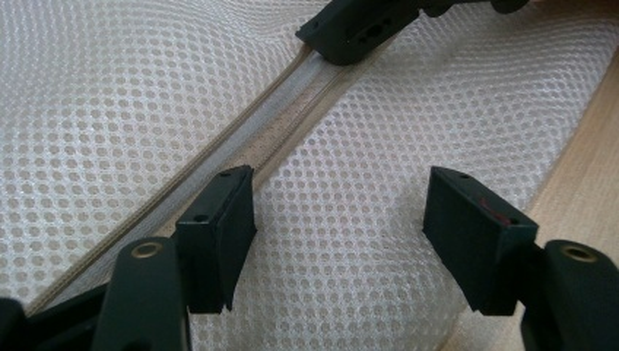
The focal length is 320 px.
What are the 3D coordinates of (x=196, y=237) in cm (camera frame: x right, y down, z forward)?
(-2.4, 1.3, 6.6)

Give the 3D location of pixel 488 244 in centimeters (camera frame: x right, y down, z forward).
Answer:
(3.9, 1.5, 6.8)

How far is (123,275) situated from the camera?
5.8 cm

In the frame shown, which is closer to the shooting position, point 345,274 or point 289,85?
point 345,274

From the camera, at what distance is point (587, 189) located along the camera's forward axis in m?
0.12

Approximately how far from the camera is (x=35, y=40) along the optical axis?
144 millimetres

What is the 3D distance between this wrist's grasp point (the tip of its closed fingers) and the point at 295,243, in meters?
0.02

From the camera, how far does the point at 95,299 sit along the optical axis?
0.06 m

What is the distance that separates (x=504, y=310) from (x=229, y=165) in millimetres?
100

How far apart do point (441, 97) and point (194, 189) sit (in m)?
0.11

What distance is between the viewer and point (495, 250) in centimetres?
6.6

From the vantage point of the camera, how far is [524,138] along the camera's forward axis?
12.5 cm

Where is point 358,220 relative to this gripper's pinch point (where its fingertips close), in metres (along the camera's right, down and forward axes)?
(0.008, 0.009, 0.002)

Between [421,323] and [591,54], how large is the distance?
5.51 inches

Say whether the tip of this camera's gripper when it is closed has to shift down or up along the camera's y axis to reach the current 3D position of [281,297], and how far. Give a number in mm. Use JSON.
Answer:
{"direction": "down", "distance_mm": 33}

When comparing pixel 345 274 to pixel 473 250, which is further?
pixel 345 274

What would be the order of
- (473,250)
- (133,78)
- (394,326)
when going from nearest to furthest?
(473,250)
(394,326)
(133,78)

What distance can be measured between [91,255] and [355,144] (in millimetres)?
101

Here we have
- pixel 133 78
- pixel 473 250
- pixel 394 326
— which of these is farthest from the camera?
pixel 133 78

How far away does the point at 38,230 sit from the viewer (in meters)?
0.11

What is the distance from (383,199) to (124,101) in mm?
108

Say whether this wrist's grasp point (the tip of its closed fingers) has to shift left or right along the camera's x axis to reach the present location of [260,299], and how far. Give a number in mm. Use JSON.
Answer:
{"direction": "left", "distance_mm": 26}

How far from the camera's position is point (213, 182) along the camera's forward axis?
8.7 cm

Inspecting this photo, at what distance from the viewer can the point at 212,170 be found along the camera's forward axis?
0.411ft

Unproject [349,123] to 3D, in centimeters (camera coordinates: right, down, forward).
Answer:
(1.6, -2.1, 13.0)

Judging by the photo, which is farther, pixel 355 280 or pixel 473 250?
pixel 355 280
